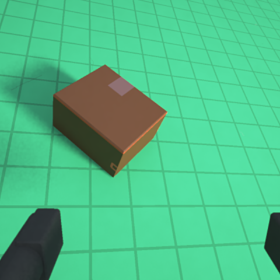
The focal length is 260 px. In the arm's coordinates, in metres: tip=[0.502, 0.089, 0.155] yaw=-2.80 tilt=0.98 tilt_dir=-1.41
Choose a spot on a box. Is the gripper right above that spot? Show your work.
Box: pixel (106, 118)
Going straight down, the gripper lands at: (123, 264)
Gap right in the picture ≈ -0.024 m
Gap up in the picture ≈ 0.085 m
Picture right, in the arm's axes = (cos(yaw), sin(yaw)) = (cos(-2.80), sin(-2.80)) = (-0.942, -0.335)
Picture up, in the arm's axes = (-sin(yaw), cos(yaw)) = (0.335, -0.942)
Move = gap right × picture right + gap up × picture up = -0.024 × (-0.942, -0.335) + 0.085 × (0.335, -0.942) = (0.051, -0.072) m
Target = tip + move = (0.502, 0.089) + (0.051, -0.072) = (0.553, 0.017) m
Distance to move = √(0.051² + (-0.072)²) = 0.088 m
Lined up (within 0.02 m)? 0.088 ≥ 0.02, so no
